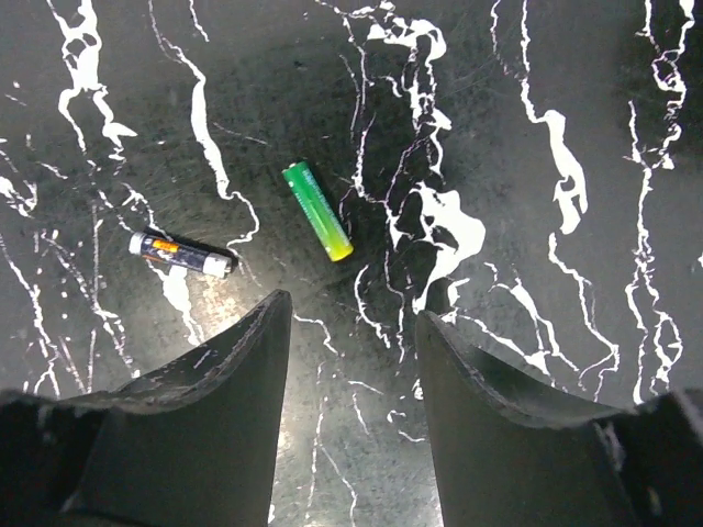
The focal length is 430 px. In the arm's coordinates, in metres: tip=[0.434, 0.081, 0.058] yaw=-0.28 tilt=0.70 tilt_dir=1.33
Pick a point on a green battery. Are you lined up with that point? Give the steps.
Green battery: at (299, 176)
Where the gripper would land, going straight down: (356, 294)
Gap right in the picture ≈ -0.022 m
Gap up in the picture ≈ 0.052 m
Picture right, in the arm's axes = (cos(yaw), sin(yaw)) = (cos(-0.28), sin(-0.28)) = (0.961, -0.276)
Picture up, in the arm's axes = (-sin(yaw), cos(yaw)) = (0.276, 0.961)
Move = gap right · picture right + gap up · picture up = -0.022 · (0.961, -0.276) + 0.052 · (0.276, 0.961) = (-0.007, 0.056) m
New position = tip + move = (0.434, 0.081) + (-0.007, 0.056) = (0.427, 0.137) m
Length of the move = √((-0.007)² + 0.056²) = 0.056 m
Lined up (within 0.02 m)? 0.056 ≥ 0.02, so no
